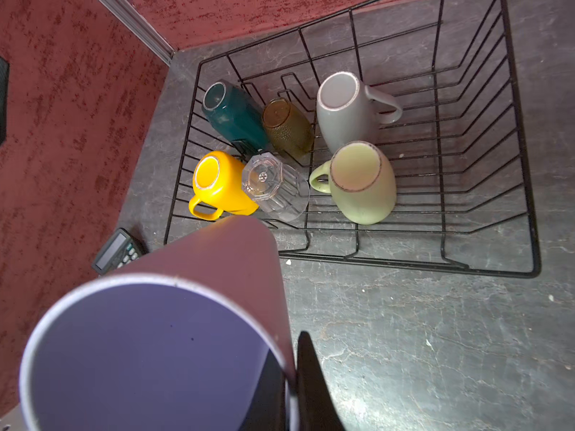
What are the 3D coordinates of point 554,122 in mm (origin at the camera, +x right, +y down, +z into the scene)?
(343, -111, 308)

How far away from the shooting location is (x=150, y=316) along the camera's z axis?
126mm

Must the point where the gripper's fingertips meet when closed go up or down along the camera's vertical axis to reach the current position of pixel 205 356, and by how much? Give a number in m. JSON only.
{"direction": "down", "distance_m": 0.026}

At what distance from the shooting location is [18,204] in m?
0.518

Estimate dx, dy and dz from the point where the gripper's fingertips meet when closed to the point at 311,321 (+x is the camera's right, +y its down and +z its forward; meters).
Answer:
(0.037, 0.105, 0.281)

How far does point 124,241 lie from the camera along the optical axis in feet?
1.835

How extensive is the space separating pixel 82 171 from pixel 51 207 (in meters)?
0.104

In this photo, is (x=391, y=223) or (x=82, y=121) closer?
(x=391, y=223)

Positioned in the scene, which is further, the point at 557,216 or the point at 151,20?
the point at 151,20

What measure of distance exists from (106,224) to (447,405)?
81.9 cm

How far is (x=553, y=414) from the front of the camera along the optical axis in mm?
256

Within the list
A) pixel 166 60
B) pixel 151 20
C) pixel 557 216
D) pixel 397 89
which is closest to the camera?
pixel 557 216

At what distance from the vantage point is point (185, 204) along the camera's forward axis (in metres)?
0.546

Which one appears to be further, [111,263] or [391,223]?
[111,263]

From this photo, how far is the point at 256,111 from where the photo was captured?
407mm

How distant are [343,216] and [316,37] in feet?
1.203

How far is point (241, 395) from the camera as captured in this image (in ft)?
0.413

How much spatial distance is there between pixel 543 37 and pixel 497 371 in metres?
0.418

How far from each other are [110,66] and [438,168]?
80.1cm

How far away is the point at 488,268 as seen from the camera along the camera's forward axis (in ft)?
0.999

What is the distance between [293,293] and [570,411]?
0.324m

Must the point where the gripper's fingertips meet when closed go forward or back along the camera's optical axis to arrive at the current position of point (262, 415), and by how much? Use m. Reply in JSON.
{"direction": "back", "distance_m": 0.036}

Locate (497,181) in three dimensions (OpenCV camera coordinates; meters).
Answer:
(0.279, -0.042, 0.320)

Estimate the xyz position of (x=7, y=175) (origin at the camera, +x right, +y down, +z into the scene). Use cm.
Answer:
(-58.0, -7.6, 49.7)

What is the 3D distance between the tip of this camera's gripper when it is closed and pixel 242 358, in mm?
61

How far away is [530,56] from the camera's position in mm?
335

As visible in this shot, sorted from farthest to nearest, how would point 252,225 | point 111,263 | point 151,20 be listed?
1. point 151,20
2. point 111,263
3. point 252,225
